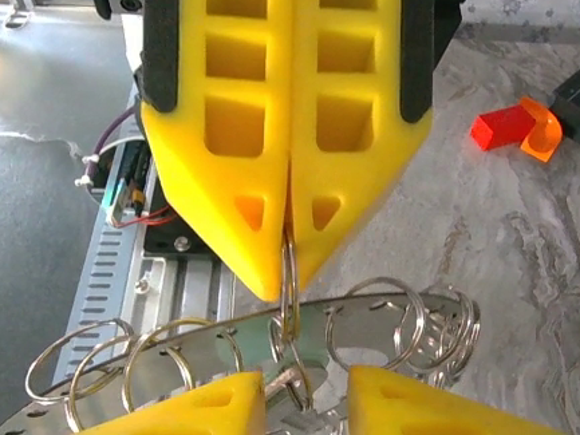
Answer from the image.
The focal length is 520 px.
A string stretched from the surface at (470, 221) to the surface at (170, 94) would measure 463 mm.
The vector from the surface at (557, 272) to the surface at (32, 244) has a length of 475 mm.
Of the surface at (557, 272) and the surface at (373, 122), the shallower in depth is the surface at (373, 122).
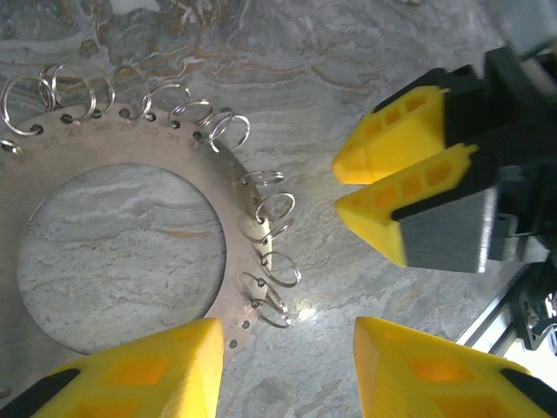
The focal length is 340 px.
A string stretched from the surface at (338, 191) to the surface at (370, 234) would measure 72 mm.
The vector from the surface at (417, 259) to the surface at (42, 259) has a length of 156 mm.
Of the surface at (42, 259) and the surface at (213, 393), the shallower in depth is the surface at (213, 393).
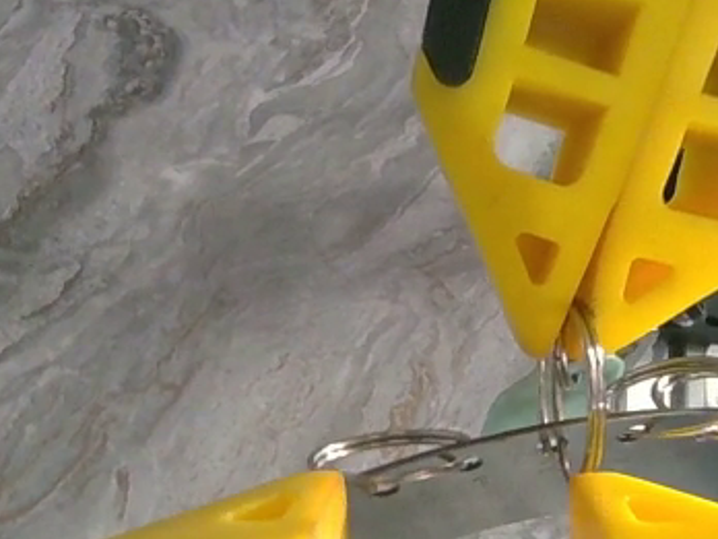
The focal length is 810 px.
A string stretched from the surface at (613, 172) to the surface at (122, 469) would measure 332 mm.
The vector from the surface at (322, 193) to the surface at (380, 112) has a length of 78 mm.
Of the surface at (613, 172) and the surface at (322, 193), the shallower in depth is the surface at (613, 172).
